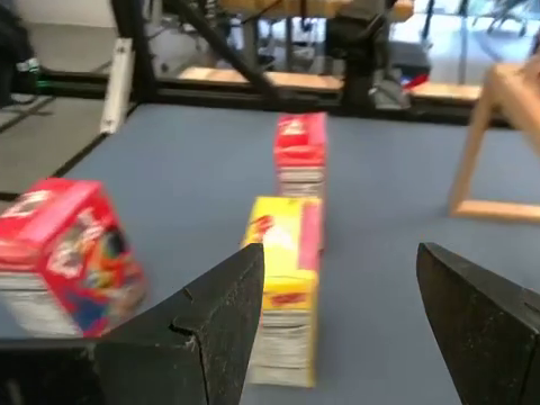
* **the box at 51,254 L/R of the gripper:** left
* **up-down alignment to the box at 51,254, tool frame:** down 5.0 centimetres
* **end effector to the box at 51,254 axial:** 9.3 centimetres
